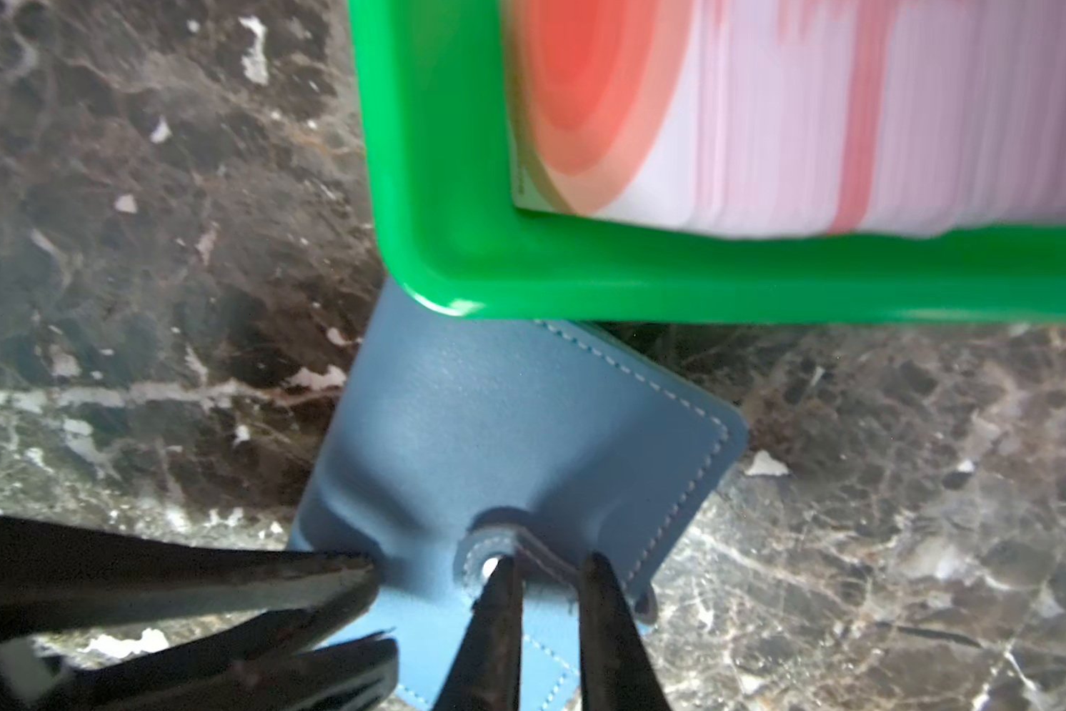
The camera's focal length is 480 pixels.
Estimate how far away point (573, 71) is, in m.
0.07
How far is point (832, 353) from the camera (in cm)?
9.9
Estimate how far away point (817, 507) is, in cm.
10.7
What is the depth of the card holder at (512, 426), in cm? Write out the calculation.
Actual size ≈ 7.5 cm
Edges: (321, 446), (654, 576)
Size in pixels = √((654 - 321)² + (576 - 446)²) = 357 px
Distance from the camera = focal length × actual size / size in pixels = 480 × 7.5 / 357 = 10.1 cm
